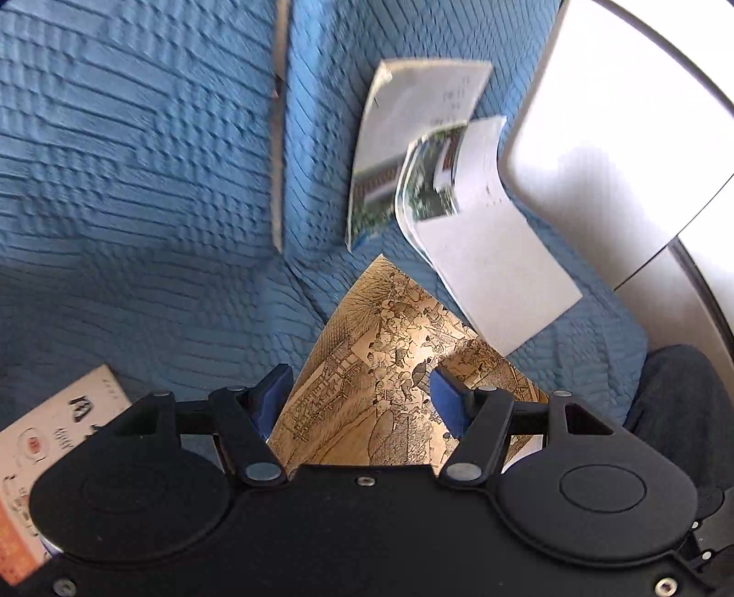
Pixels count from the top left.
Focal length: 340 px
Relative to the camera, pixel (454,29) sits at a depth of 21.8 centimeters.
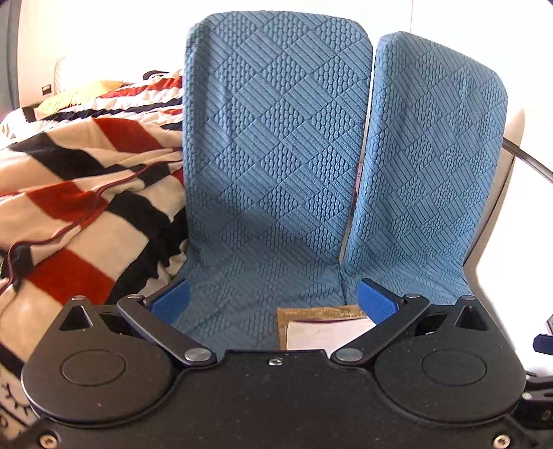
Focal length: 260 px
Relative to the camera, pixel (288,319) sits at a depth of 45.2 centimeters.
